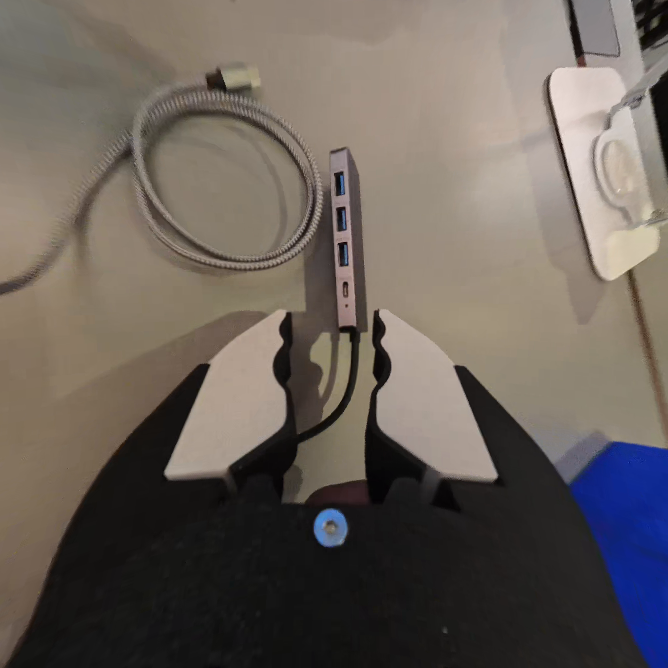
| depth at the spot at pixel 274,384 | 84mm |
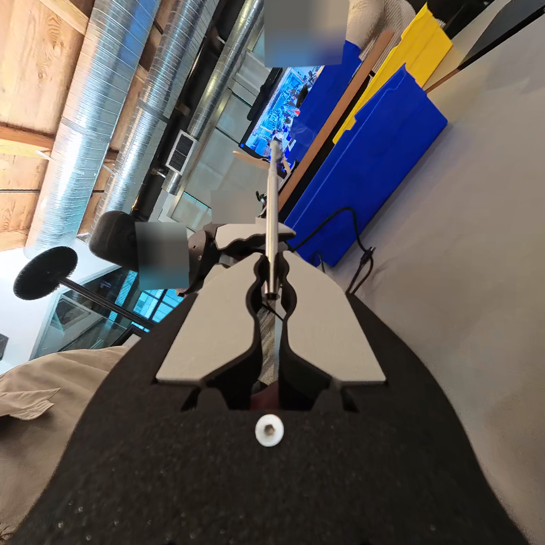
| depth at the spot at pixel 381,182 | 354mm |
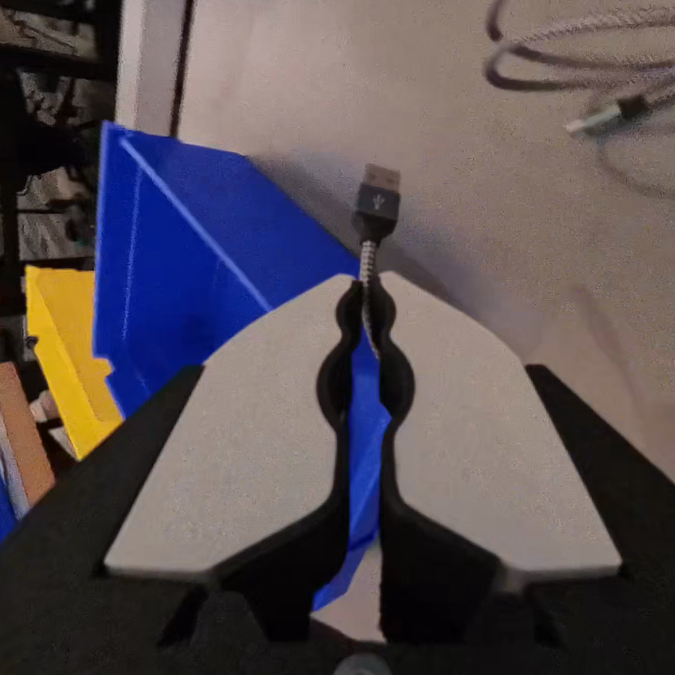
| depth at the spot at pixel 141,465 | 79mm |
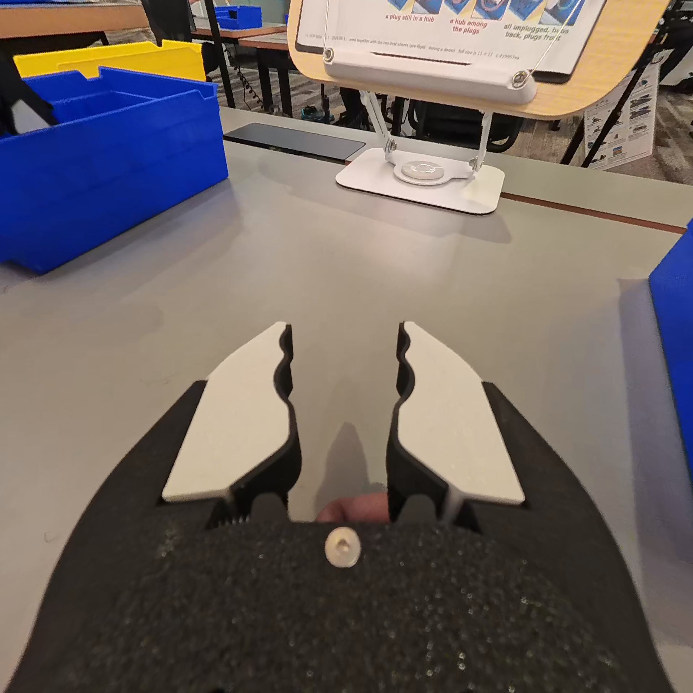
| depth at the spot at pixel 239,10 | 2066mm |
